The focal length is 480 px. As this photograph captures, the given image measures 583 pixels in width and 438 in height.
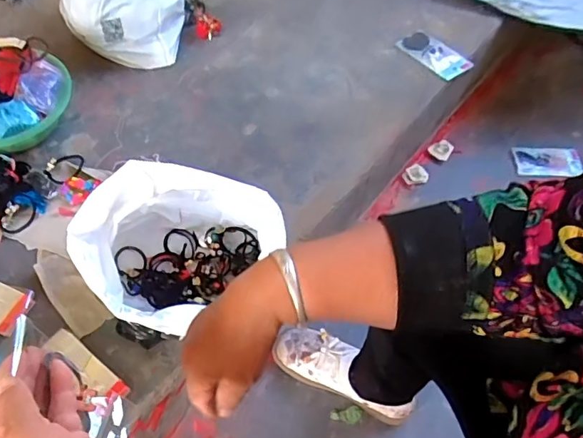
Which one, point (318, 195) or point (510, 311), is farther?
point (318, 195)

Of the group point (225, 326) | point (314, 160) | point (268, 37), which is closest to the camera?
point (225, 326)

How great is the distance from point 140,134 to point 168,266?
29.3cm

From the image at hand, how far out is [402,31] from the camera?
42.56 inches

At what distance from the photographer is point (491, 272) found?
0.355 m

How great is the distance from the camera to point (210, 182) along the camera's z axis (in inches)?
24.75

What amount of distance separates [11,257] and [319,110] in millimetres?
611

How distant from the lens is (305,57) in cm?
104.9

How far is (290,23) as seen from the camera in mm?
1093

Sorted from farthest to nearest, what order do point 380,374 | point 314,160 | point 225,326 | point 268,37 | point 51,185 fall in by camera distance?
1. point 268,37
2. point 314,160
3. point 51,185
4. point 380,374
5. point 225,326

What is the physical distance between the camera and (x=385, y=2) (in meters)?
1.126

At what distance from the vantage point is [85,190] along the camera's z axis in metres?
0.779

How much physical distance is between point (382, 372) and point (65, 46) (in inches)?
35.14

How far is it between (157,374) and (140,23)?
682mm

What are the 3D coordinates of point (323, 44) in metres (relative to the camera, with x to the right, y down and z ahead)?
(0.053, -0.351, 1.072)

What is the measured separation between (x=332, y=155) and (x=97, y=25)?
0.504 metres

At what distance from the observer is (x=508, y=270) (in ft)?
1.167

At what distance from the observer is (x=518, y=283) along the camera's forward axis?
35.6cm

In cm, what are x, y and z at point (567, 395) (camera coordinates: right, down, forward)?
(15.3, 10.2, 29.5)

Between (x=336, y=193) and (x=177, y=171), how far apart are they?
12.12 inches

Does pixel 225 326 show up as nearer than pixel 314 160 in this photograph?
Yes

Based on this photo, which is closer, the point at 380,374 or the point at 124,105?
the point at 380,374

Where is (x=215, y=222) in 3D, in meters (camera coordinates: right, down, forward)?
(-0.121, 0.008, 0.748)
